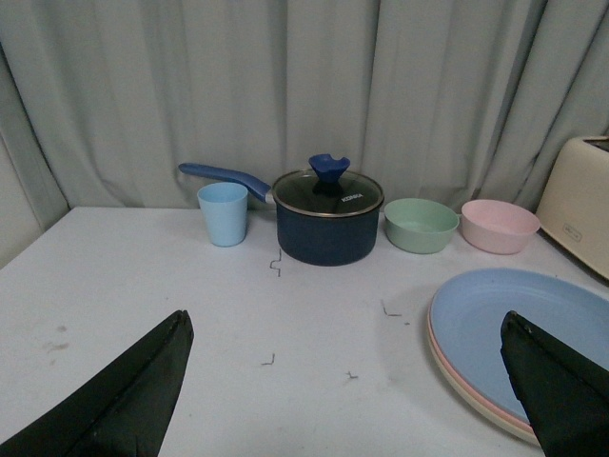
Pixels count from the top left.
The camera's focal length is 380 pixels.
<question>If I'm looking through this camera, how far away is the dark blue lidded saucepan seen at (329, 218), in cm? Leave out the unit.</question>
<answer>50.4</answer>
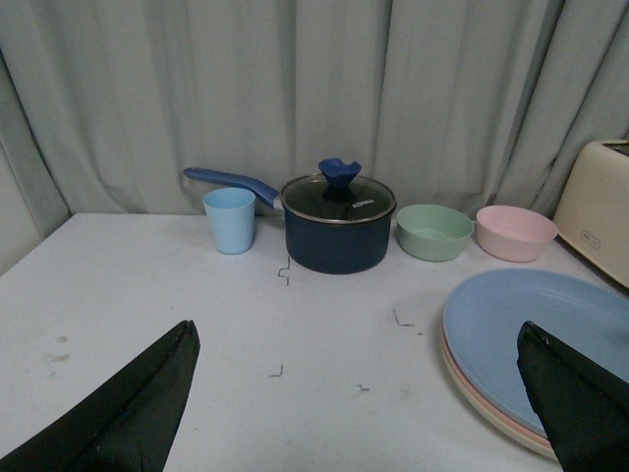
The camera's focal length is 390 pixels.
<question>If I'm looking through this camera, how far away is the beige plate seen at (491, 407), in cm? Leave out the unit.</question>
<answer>34.0</answer>
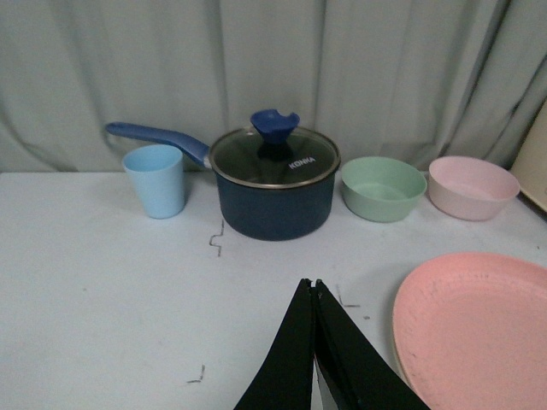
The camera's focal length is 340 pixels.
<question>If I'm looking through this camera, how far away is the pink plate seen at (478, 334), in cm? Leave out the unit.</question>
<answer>31.9</answer>
